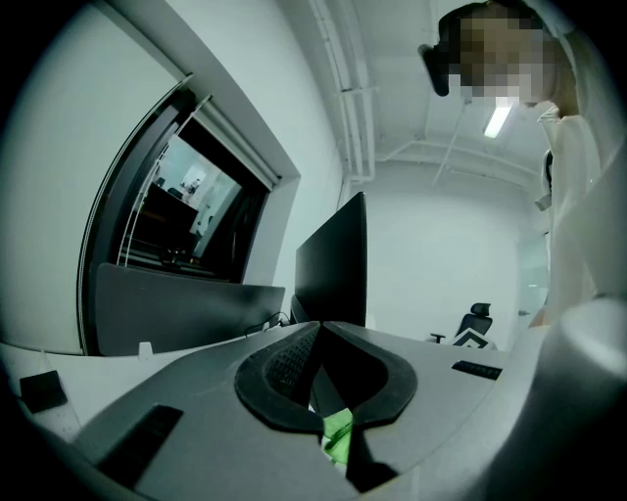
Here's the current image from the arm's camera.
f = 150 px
Work out how far point column 354, row 176 is from the camera's viewpoint. (in feet) Round it.
About 7 ft
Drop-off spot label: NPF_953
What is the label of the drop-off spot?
NPF_953
What depth would a depth sensor at the camera report for point column 396, row 276 in feet? Round it.
About 6 ft
Which is more close to camera, the monitor at column 333, row 263 or point column 385, row 173?
The monitor at column 333, row 263
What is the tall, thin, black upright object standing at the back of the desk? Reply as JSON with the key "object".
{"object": "monitor"}
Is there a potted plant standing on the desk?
No, there is no potted plant on the desk.
What's the depth of point column 261, row 315 in this frame in feet? Round it.
About 2 ft
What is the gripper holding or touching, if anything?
Something green, like a cloth
